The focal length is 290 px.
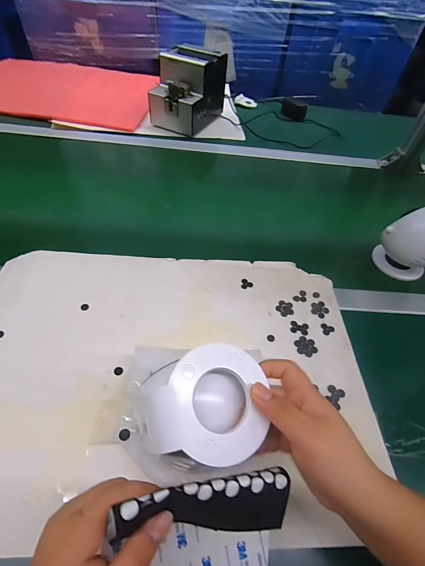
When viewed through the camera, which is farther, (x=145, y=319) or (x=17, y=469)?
(x=145, y=319)

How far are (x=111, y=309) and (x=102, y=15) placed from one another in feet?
3.243

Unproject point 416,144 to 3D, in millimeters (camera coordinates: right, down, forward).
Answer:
(488, -332, 701)

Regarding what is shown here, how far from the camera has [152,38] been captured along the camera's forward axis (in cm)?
93.4

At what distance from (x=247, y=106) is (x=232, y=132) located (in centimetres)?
22.4

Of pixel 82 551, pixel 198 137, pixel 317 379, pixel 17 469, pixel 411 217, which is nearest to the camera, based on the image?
pixel 82 551

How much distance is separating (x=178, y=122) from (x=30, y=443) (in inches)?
28.44

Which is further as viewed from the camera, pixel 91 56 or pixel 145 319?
pixel 91 56

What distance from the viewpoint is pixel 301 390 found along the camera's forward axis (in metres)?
0.231

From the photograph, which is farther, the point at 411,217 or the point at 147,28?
the point at 147,28

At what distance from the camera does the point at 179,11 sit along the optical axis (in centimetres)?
89.4

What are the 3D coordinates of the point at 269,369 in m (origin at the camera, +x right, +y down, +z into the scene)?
(0.049, 0.074, 0.250)

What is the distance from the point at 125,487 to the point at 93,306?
10.14 inches

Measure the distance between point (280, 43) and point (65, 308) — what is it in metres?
1.056

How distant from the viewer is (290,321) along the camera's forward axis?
41.8cm

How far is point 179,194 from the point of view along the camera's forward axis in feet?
4.364

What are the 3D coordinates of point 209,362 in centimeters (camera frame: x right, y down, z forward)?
(-0.2, 6.2, 22.9)

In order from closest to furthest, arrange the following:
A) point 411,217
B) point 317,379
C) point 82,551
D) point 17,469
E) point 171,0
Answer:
point 82,551
point 17,469
point 317,379
point 411,217
point 171,0

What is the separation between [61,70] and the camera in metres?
0.914

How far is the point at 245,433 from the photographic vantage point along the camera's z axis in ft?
0.716

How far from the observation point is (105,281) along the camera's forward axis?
0.428m

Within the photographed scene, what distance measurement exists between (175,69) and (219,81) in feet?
0.434

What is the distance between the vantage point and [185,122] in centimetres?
72.8
